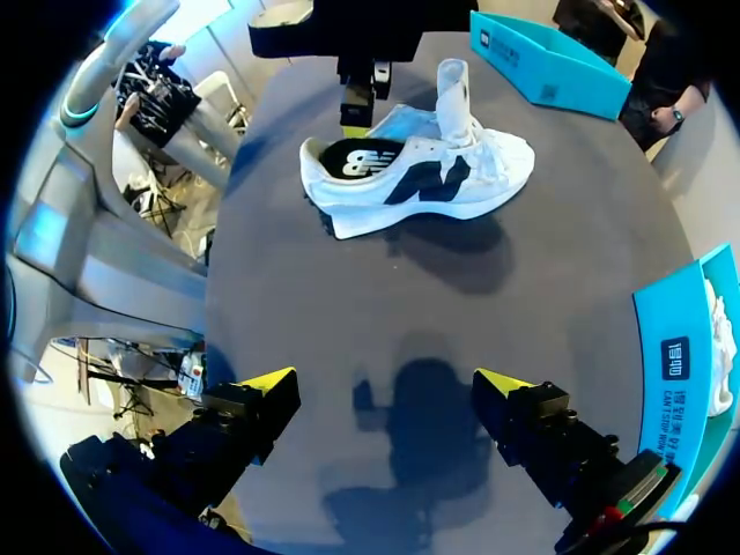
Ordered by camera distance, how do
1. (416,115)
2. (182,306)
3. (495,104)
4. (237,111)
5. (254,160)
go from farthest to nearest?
(237,111) > (182,306) > (254,160) > (495,104) > (416,115)

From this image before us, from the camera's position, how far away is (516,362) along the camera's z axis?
0.751ft

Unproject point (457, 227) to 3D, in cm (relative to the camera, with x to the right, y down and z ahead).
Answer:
(8.6, -7.0, 28.2)

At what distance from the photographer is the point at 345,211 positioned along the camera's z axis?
0.260m

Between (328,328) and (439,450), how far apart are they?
0.188m

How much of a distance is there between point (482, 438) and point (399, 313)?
0.565 feet

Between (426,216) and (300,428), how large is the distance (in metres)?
0.304

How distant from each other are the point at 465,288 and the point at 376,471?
9.25 inches

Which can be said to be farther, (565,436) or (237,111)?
(237,111)

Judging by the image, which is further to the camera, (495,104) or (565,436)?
(495,104)

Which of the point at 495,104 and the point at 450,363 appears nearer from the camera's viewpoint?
the point at 450,363

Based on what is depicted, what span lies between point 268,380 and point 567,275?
0.319 meters

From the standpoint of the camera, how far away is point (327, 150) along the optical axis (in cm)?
22.6

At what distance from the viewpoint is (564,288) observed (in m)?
0.239

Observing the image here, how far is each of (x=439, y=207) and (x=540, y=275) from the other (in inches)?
5.78

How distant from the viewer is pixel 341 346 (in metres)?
0.265

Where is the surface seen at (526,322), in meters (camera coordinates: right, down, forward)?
(0.157, 0.042, 0.239)

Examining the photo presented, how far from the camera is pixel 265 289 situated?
30.0 cm

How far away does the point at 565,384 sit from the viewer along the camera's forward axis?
8.23 inches

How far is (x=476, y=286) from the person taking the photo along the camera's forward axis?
25.9cm

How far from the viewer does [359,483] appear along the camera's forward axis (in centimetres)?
21.5

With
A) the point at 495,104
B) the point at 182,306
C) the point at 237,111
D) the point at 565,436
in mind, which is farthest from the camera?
the point at 237,111

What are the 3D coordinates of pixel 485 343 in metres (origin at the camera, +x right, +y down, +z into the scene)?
(0.106, 0.064, 0.241)
